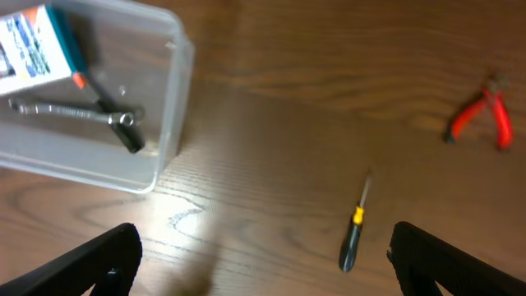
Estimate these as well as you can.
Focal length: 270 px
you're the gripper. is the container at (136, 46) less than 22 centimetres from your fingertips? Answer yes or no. no
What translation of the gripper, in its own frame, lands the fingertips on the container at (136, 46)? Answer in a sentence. Measured from the fingertips in gripper coordinates, the container at (136, 46) lies 16.4 centimetres left, 4.7 centimetres up and 29.6 centimetres forward.
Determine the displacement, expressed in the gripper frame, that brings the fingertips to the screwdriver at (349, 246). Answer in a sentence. I can touch the screwdriver at (349, 246) with my fingertips by moving 12.6 centimetres right, 21.6 centimetres down and 21.6 centimetres forward.
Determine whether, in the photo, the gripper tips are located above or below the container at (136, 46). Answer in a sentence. In the photo, the gripper tips are below the container at (136, 46).
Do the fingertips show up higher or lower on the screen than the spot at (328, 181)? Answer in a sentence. The fingertips are lower in the image.
